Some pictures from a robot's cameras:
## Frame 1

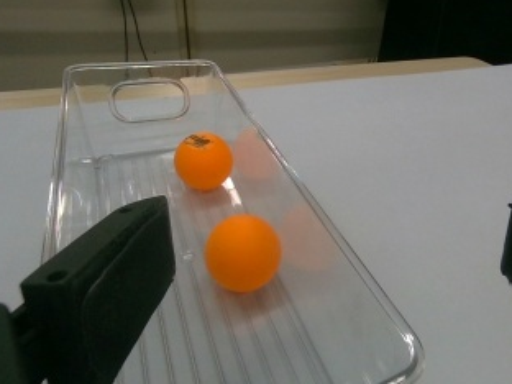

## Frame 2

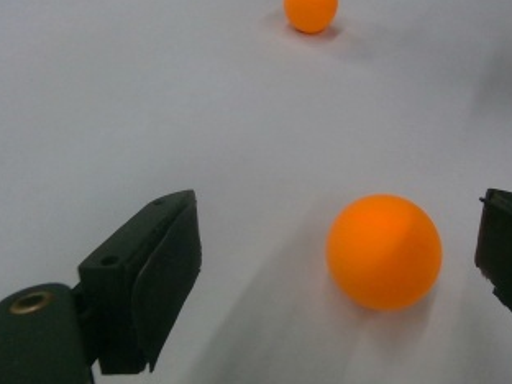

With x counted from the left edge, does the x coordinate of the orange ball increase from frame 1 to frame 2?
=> Yes
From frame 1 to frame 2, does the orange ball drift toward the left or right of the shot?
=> Right
